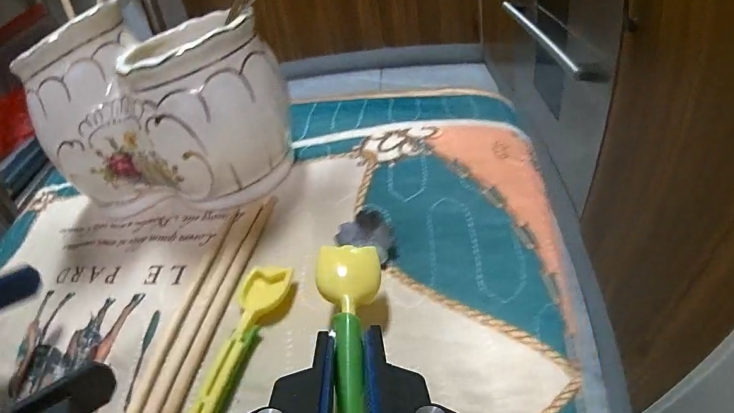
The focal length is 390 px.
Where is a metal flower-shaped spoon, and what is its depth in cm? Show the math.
Location: (367, 235)
Edges: (347, 221), (397, 247)
Span in pixels = sqrt((397 - 347)^2 + (247 - 221)^2) = 56 px
True span ≈ 2.8 cm
Depth = focal length * true span / span in pixels = 390 * 2.8 / 56 = 19.5 cm
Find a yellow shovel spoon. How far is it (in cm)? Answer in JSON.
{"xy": [237, 336], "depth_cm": 14.9}
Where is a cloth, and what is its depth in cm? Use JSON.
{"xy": [483, 317], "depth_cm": 14.2}
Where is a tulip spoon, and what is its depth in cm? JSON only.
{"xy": [349, 273], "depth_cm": 14.1}
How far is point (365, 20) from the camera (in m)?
1.361
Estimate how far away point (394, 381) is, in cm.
9.3
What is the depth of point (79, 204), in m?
0.259
